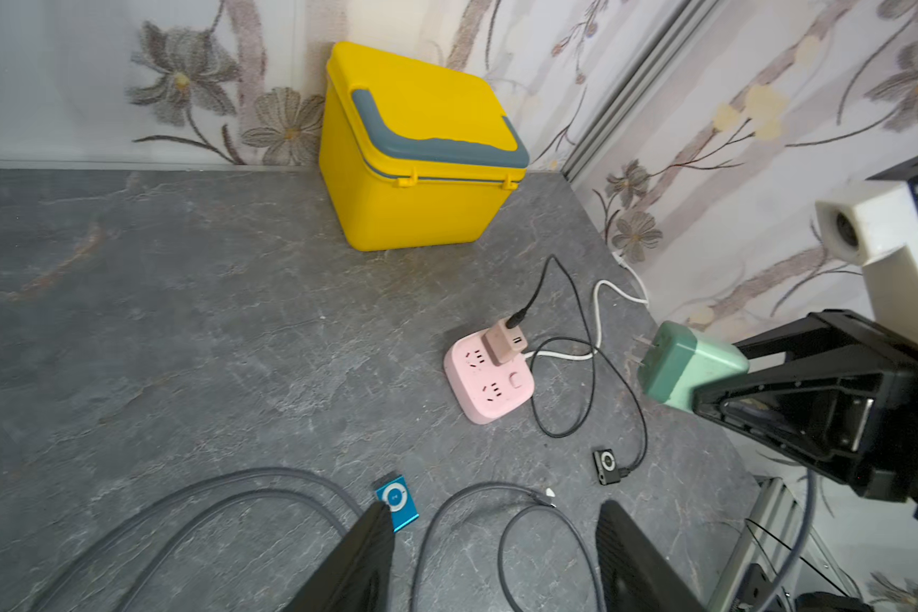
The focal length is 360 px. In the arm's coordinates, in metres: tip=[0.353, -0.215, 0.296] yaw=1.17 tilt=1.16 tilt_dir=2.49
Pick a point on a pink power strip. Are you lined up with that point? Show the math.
Pink power strip: pixel (494, 388)
Going straight down, the gripper lands at: (322, 569)
Gap right in the picture ≈ 0.146 m
Gap up in the picture ≈ 0.169 m
Picture right, in the arm's axes = (cos(yaw), sin(yaw)) = (cos(1.17), sin(1.17)) = (0.390, 0.921)
Picture up, in the arm's axes = (-sin(yaw), cos(yaw)) = (-0.921, 0.390)
Move = gap right · picture right + gap up · picture up = 0.146 · (0.390, 0.921) + 0.169 · (-0.921, 0.390) = (-0.099, 0.200) m
New position = tip + move = (0.353, -0.215) + (-0.099, 0.200) = (0.254, -0.015) m
Distance to move = √((-0.099)² + 0.200²) = 0.223 m
Lined up (within 0.02 m)? 0.223 ≥ 0.02, so no
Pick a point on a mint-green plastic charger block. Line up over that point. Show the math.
Mint-green plastic charger block: pixel (690, 359)
Going straight down, the gripper lands at: (322, 569)
Gap right in the picture ≈ 0.126 m
Gap up in the picture ≈ 0.080 m
Picture right, in the arm's axes = (cos(yaw), sin(yaw)) = (cos(1.17), sin(1.17)) = (0.390, 0.921)
Picture up, in the arm's axes = (-sin(yaw), cos(yaw)) = (-0.921, 0.390)
Move = gap right · picture right + gap up · picture up = 0.126 · (0.390, 0.921) + 0.080 · (-0.921, 0.390) = (-0.025, 0.147) m
New position = tip + move = (0.353, -0.215) + (-0.025, 0.147) = (0.328, -0.068) m
Distance to move = √((-0.025)² + 0.147²) = 0.149 m
Lined up before the move (within 0.02 m)? 0.149 ≥ 0.02, so no
